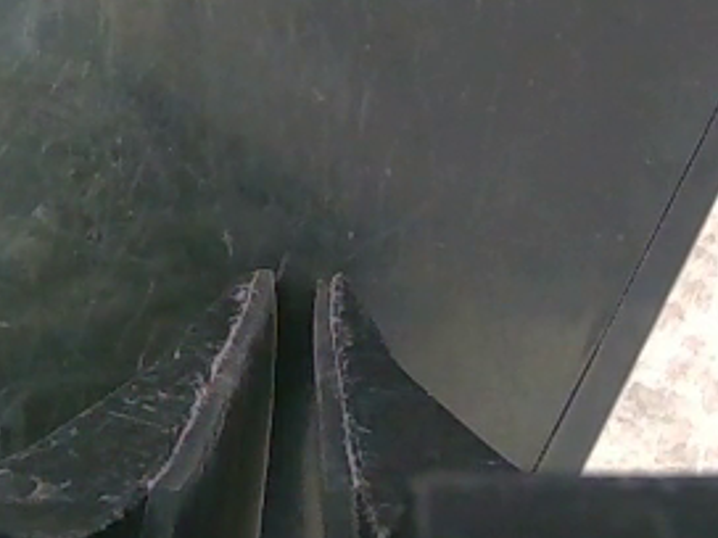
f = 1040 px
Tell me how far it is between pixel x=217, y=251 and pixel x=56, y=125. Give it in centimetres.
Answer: Somewhere around 3 cm.
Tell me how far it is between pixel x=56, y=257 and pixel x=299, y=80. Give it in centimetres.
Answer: Somewhere around 4 cm.
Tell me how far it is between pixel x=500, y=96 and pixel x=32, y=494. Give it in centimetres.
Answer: Somewhere around 11 cm.
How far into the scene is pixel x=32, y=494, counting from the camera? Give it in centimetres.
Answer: About 8 cm.
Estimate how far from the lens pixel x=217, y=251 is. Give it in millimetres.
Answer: It's roughly 152 mm from the lens.
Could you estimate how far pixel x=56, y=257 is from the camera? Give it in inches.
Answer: Somewhere near 6 in.
